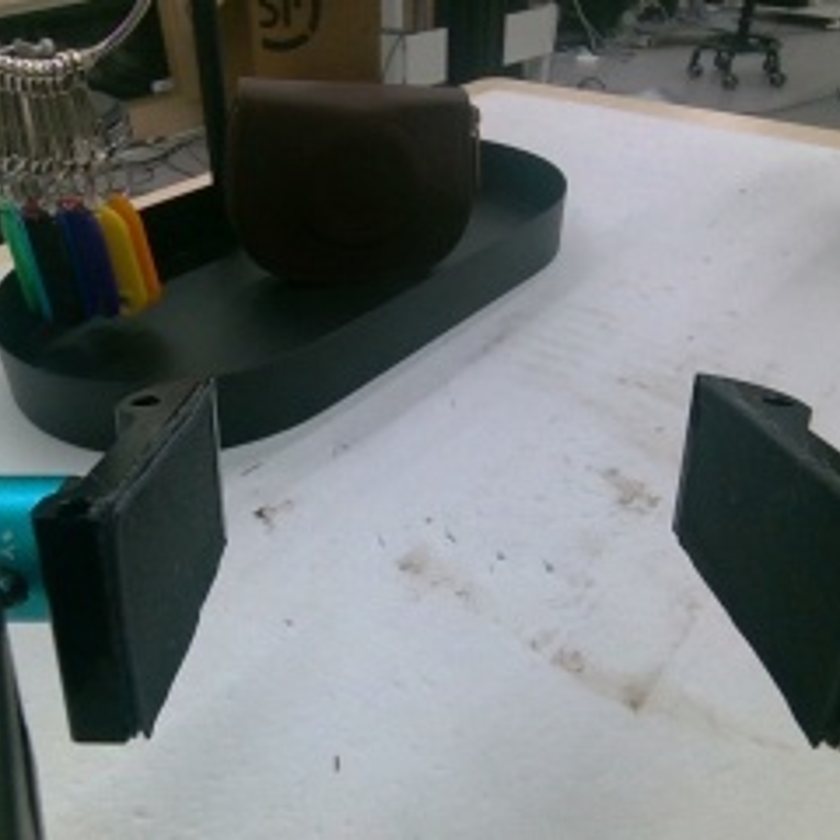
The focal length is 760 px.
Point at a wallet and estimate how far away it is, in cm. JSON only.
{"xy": [351, 155], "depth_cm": 31.3}
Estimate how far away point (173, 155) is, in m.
2.484
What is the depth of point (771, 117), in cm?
269.8
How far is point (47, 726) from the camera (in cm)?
18.2
